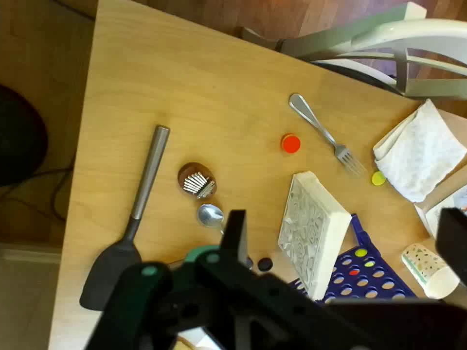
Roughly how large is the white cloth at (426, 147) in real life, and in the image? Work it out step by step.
True size ≈ 15.2 cm
Opposite edges: (389, 180), (448, 129)
Size in the image = √((448 − 389)² + (180 − 129)²) = 78 px
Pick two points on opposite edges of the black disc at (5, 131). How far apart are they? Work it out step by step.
True size ≈ 32.7 cm
Opposite edges: (5, 87), (5, 185)
Size in the image = 185 − 87 = 98 px
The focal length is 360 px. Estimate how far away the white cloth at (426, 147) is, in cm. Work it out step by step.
Depth = focal length × true size ÷ size in the image = 360 × 15.2 ÷ 78 = 70.2 cm
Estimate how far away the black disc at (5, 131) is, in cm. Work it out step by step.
Depth = focal length × true size ÷ size in the image = 360 × 32.7 ÷ 98 = 120.1 cm
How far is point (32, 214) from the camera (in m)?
1.311
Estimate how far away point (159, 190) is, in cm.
60.8
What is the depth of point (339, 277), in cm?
69.2
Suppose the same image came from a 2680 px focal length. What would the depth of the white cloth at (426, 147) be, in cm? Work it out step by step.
Depth = focal length × true size ÷ size in the image = 2680 × 15.2 ÷ 78 = 522.3 cm
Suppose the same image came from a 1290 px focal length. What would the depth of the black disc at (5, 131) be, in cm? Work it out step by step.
Depth = focal length × true size ÷ size in the image = 1290 × 32.7 ÷ 98 = 430.4 cm
